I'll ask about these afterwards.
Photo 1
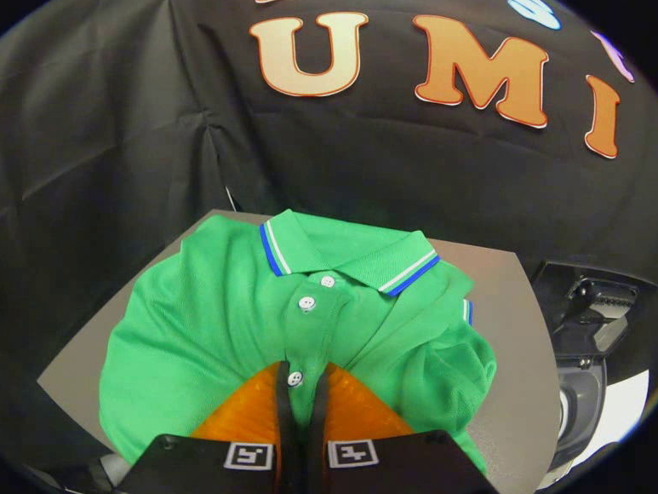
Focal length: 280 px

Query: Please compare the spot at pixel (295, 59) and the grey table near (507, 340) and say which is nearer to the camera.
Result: Looks like the grey table near (507, 340).
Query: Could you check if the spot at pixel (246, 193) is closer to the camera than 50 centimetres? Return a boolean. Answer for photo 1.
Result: false
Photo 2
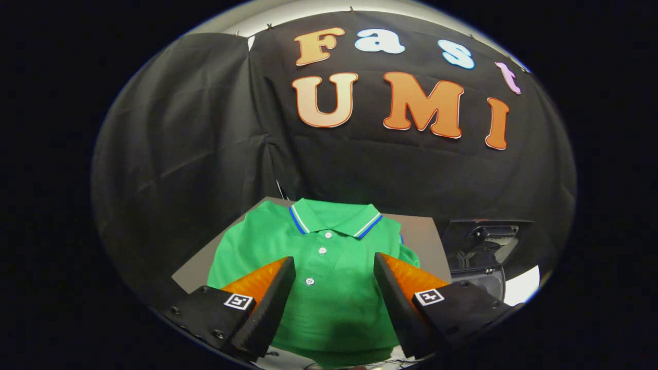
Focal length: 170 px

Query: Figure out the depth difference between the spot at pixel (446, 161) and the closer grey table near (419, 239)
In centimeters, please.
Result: Depth difference is 41.9 centimetres.
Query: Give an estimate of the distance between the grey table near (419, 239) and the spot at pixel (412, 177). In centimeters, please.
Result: Around 61.6 centimetres, point to point.
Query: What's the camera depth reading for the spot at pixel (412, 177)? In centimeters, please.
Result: Somewhere near 79.5 centimetres.
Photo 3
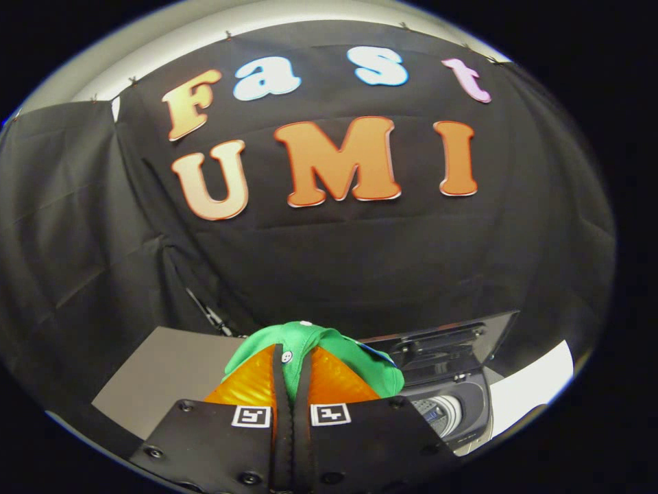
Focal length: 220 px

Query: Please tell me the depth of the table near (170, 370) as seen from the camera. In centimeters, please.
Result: Around 26.7 centimetres.
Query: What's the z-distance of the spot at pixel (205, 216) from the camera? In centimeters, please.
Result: Around 83.9 centimetres.
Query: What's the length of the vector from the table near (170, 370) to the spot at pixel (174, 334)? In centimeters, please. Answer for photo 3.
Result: Around 11.4 centimetres.
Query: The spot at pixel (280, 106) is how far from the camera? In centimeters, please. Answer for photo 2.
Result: Approximately 83.3 centimetres.
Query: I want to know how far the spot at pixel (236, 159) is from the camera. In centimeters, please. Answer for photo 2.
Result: It's 79.8 centimetres away.
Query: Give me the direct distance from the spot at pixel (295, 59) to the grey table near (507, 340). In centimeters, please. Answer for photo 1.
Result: The distance is about 87.0 centimetres.
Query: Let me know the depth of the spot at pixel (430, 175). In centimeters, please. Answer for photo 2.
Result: Maybe 74.9 centimetres.
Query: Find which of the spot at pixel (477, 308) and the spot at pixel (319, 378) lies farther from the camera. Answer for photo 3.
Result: It's the spot at pixel (477, 308).
